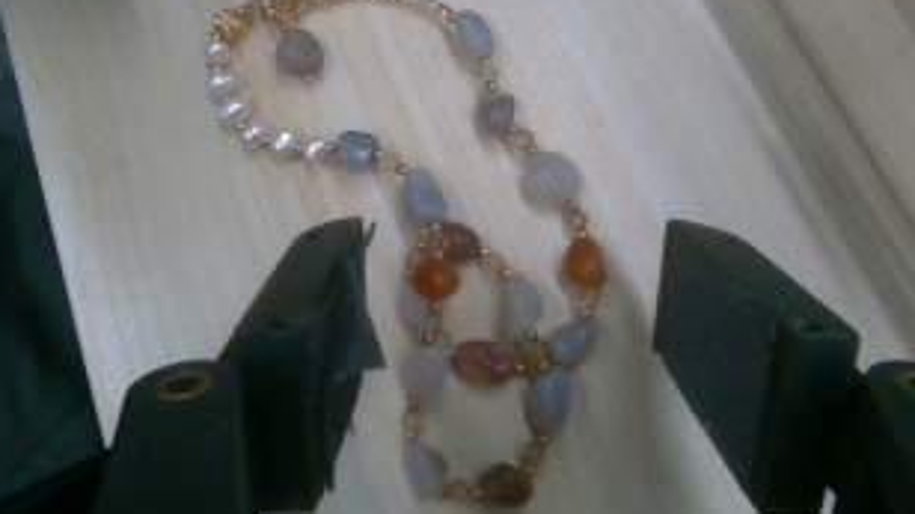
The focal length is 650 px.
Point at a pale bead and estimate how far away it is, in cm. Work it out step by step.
Position in the image: (548, 179)
Opposite edges: (521, 179), (577, 179)
Span in the image = 577 − 521 = 56 px
True span ≈ 1.1 cm
Depth = focal length × true span ÷ span in the image = 650 × 1.1 ÷ 56 = 12.8 cm
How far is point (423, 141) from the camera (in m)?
0.13
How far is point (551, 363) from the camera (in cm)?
11.6
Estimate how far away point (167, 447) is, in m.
0.06
